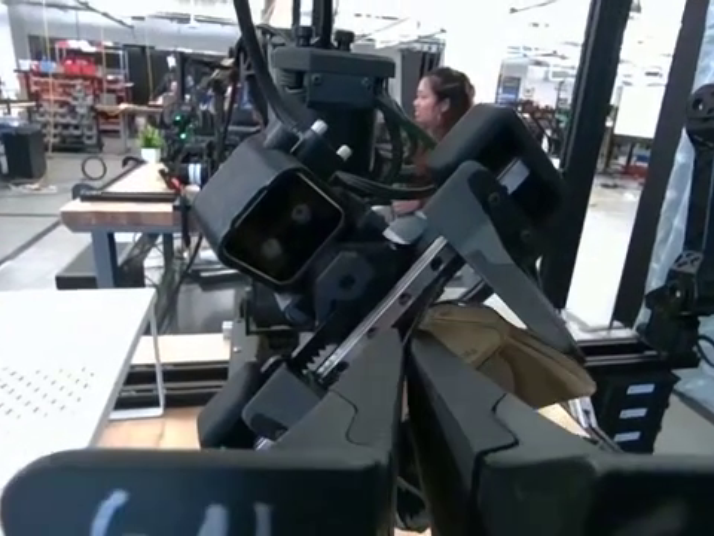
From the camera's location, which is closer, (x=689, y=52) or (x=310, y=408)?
(x=310, y=408)

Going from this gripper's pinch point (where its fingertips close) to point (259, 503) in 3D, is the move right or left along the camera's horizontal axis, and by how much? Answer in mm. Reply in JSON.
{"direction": "left", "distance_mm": 19}

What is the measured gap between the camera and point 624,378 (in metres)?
0.706

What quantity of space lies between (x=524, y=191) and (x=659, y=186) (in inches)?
104.44

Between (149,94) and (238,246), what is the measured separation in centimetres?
539.1

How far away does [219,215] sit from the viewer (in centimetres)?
18.8

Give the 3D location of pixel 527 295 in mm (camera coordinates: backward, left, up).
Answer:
(-163, -58, -9)

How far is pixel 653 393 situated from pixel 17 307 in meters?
0.839

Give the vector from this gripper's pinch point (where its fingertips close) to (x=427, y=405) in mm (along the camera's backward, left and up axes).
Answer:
(26, 0, -4)

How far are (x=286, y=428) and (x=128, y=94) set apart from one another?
5.465 meters

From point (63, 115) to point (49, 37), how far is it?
2.298 feet

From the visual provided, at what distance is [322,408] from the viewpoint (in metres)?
0.068

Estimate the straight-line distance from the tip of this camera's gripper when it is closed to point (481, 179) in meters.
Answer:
0.096

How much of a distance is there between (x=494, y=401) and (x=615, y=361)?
744mm

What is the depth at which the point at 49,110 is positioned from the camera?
4810 millimetres

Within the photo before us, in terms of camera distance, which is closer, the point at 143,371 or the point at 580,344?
the point at 143,371

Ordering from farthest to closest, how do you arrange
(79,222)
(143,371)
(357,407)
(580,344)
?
(79,222) > (580,344) > (143,371) > (357,407)

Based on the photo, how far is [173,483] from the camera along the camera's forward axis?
3.5 cm

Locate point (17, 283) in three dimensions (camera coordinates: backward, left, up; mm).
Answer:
(-2851, 1999, -92)

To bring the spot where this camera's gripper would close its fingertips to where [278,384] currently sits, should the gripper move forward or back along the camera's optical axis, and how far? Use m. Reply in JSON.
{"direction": "forward", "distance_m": 0.084}

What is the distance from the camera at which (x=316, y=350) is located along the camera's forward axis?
21.4 centimetres

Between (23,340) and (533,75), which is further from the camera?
(533,75)

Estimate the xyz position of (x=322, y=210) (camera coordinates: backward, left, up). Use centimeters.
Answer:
(-20.3, 1.4, 2.4)

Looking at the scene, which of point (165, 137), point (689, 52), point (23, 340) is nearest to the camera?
point (23, 340)

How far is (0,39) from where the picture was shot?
4545 mm

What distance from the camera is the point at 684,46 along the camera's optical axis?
76.36 inches

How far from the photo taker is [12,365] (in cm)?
36.8
